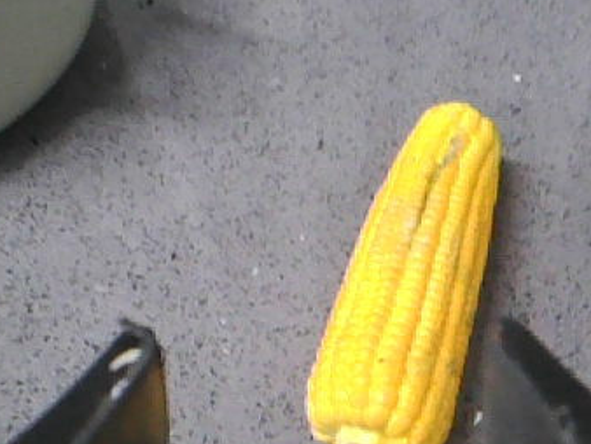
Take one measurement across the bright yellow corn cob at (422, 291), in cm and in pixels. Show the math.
Real span ≈ 4.6 cm
Opposite edges: (348, 267), (474, 309)
Apparent span = sqrt((474 - 348)^2 + (309 - 267)^2) = 133 px
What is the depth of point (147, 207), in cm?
37.7
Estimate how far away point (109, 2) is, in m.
0.477
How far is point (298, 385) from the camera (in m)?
0.318
